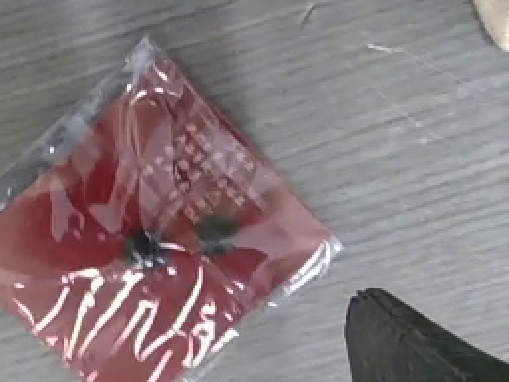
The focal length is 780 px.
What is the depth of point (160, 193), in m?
0.18
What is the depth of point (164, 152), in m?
0.18
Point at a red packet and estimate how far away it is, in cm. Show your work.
Pixel: (140, 229)
Edge pixels: (38, 336), (247, 143)
Size in the image = sqrt((247 - 38)^2 + (336 - 143)^2) = 284 px
Real size ≈ 7.0 cm
Depth = focal length * real size / size in the image = 780 * 7.0 / 284 = 19.2 cm
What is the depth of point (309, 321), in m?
0.20
